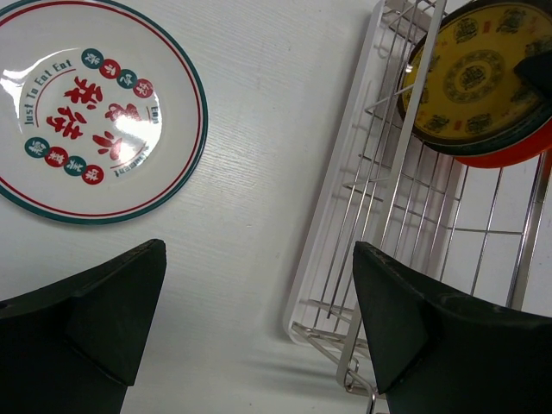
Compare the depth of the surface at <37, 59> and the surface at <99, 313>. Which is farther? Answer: the surface at <37, 59>
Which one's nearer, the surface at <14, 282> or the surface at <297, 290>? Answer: the surface at <14, 282>
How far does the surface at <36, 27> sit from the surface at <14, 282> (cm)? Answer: 22.6 centimeters
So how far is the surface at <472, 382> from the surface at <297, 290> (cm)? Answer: 31.9 centimeters
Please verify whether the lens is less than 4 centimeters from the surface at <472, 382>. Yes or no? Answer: no
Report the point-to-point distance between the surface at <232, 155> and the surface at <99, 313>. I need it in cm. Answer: 28.8 centimeters
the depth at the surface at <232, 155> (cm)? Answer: 36.7 centimeters
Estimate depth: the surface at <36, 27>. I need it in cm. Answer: 29.3 centimeters
